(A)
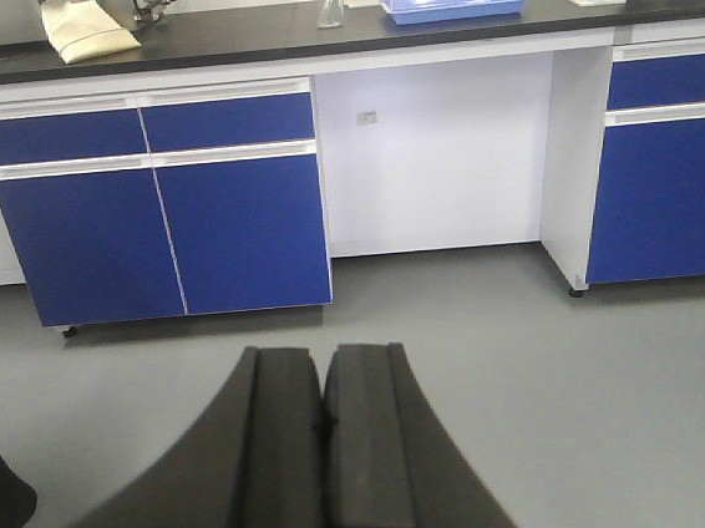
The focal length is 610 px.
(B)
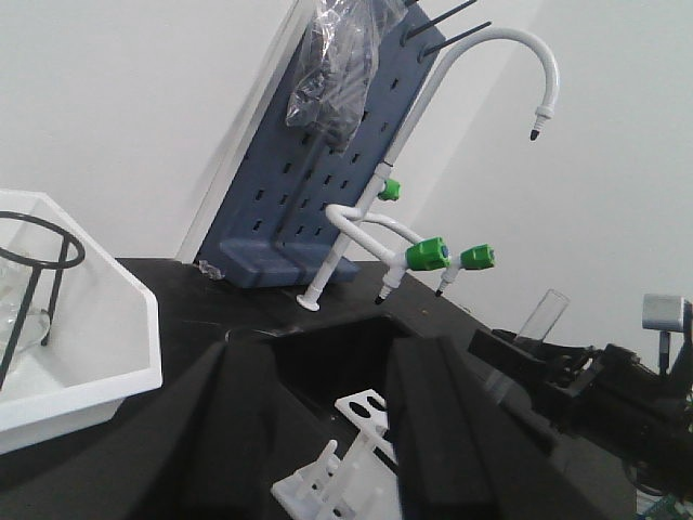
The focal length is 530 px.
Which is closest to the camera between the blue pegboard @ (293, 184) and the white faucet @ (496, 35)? The white faucet
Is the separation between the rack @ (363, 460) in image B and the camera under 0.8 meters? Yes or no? Yes
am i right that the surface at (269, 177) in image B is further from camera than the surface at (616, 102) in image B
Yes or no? No
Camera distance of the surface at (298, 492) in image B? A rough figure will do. Approximately 0.5 meters
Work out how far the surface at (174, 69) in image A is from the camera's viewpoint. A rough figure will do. Approximately 1.3 meters
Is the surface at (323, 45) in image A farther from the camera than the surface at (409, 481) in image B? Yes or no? Yes
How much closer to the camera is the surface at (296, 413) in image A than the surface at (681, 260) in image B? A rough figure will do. 1.1 meters
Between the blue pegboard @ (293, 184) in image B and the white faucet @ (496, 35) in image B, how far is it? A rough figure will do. Approximately 0.4 meters
